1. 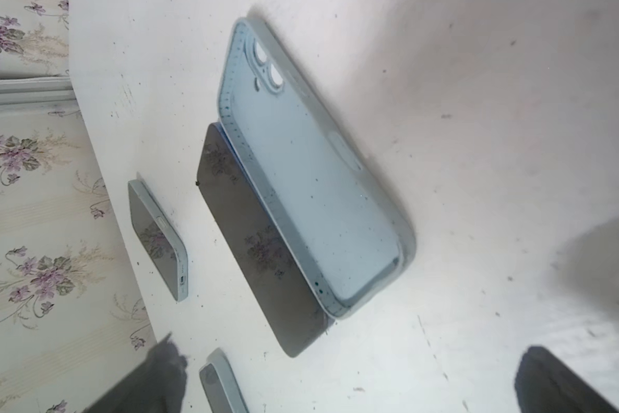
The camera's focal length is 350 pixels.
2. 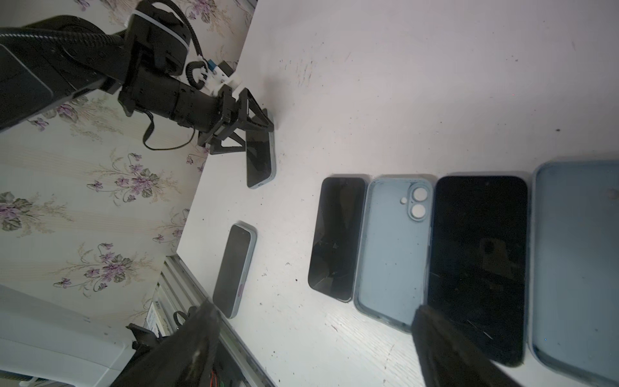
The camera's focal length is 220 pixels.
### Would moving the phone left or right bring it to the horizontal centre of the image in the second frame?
left

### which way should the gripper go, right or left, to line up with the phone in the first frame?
left

